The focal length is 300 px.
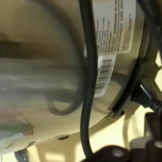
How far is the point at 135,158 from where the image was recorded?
123 millimetres

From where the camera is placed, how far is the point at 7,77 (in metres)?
0.191

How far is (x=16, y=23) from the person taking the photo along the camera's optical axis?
17.7cm

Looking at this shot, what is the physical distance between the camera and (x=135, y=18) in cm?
24.6

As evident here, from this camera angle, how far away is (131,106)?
1.089ft

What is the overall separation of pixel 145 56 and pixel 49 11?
4.61 inches

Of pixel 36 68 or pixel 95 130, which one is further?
pixel 95 130

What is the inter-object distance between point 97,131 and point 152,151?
10.34 inches

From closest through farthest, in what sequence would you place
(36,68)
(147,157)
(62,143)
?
(147,157) → (36,68) → (62,143)

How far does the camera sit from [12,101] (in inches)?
8.14

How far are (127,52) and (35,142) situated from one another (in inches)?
4.68

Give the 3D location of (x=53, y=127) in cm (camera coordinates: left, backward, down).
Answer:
(2.4, -26.5, 4.1)

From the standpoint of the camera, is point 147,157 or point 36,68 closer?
point 147,157

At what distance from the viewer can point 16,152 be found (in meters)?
0.518

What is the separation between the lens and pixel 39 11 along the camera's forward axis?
18.4 centimetres

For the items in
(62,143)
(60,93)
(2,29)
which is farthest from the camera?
(62,143)

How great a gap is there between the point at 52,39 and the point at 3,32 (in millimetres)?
34

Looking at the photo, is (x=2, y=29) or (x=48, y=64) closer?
(x=2, y=29)

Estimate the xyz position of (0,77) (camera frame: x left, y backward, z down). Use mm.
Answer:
(48, -187, -1)

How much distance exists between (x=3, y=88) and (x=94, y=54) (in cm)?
6.6

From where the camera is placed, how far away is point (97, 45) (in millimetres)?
212

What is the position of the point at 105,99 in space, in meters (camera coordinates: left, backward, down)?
(-0.022, -0.268, 0.016)

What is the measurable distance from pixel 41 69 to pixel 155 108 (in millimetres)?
121
